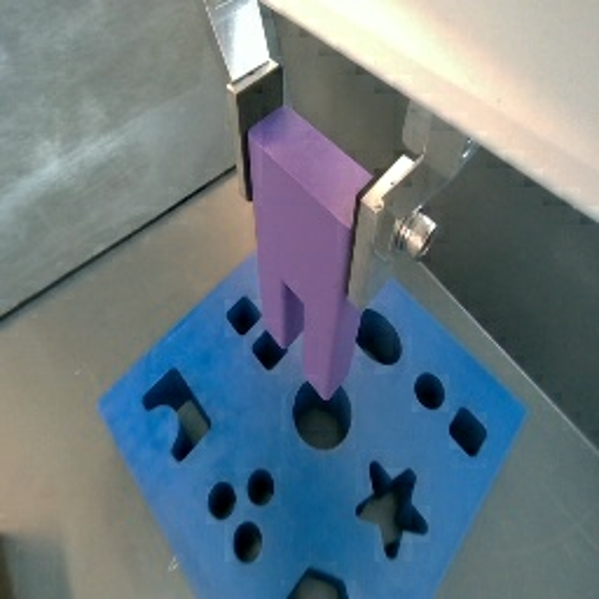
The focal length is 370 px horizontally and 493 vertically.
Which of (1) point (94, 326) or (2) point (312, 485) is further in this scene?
(1) point (94, 326)

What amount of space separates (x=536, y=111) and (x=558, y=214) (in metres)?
0.258

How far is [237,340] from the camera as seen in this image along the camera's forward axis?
0.959ft

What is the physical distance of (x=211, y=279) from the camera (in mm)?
378

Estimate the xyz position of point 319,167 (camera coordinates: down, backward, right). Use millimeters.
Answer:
(-33, -123, 9)

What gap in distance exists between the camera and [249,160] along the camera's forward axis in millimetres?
139

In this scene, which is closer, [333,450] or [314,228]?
[314,228]

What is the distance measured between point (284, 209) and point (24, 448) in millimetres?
305

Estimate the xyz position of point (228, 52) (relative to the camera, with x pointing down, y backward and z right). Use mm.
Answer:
(-61, -119, -21)

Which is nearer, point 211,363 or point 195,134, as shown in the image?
point 211,363

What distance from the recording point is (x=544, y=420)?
1.031ft

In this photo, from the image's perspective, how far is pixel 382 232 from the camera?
0.105 metres

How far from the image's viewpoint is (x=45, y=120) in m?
0.363

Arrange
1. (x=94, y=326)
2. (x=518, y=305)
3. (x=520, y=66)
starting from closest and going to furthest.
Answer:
(x=520, y=66) → (x=518, y=305) → (x=94, y=326)

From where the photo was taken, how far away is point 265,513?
0.780 feet

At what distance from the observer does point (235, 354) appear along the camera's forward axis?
11.29 inches

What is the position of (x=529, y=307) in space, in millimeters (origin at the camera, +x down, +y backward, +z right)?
(5, -310, 203)

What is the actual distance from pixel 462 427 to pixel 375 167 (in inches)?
8.84

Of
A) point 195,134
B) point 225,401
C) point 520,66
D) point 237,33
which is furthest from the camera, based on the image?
point 195,134

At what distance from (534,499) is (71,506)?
1.204ft

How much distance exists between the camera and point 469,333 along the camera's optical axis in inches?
13.82

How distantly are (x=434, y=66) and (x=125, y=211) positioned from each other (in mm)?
386
